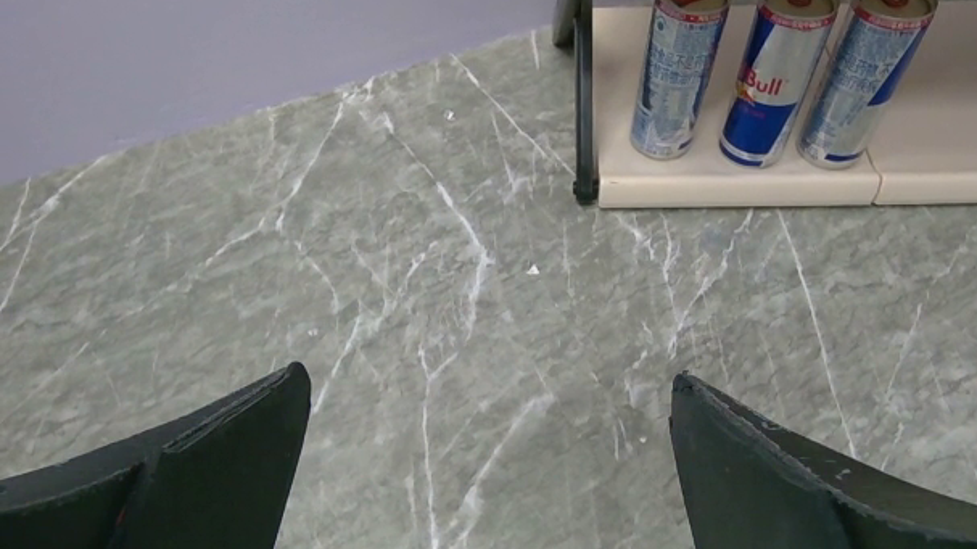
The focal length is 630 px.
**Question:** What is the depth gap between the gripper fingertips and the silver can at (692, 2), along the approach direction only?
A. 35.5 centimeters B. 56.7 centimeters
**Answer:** A.

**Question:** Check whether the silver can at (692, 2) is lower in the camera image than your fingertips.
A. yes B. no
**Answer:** B.

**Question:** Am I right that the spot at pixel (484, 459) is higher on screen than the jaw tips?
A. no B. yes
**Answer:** A.

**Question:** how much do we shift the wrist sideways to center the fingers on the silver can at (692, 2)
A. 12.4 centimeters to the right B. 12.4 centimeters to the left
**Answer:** A.

